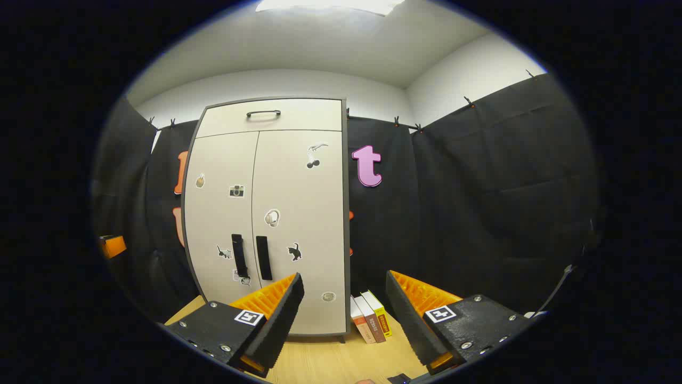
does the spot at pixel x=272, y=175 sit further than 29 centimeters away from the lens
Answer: Yes
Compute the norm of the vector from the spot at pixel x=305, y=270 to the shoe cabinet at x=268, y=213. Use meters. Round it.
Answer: Around 0.21 meters
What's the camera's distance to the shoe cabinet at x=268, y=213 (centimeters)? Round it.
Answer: Around 45 centimeters
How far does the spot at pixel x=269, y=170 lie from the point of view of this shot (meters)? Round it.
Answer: Around 0.46 meters
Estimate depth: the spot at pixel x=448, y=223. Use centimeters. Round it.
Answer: Around 94 centimeters
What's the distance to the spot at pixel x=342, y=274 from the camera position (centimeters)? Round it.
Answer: Around 46 centimeters
